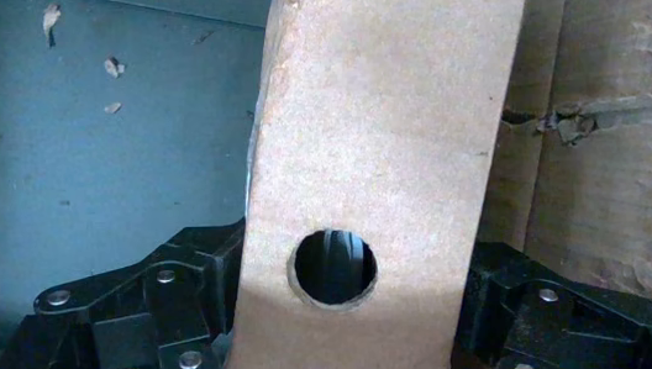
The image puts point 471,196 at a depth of 4.8 inches.
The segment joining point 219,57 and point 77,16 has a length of 2.4 inches.
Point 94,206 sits 9.4 inches from the camera.
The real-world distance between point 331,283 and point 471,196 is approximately 1.5 inches.
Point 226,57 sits 9.1 inches from the camera.
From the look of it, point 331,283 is 5.1 inches from the camera.
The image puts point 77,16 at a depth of 8.8 inches.
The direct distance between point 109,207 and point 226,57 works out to 3.4 inches.
